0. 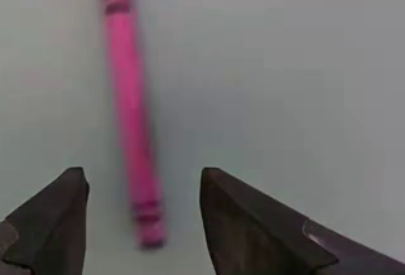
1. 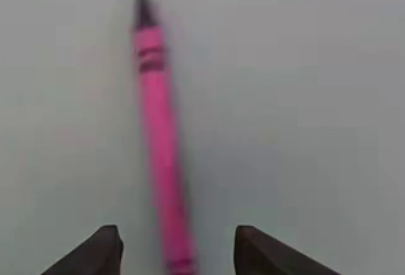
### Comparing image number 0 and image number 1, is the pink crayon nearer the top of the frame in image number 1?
no

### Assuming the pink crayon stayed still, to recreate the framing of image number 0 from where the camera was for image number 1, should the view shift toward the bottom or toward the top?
toward the bottom

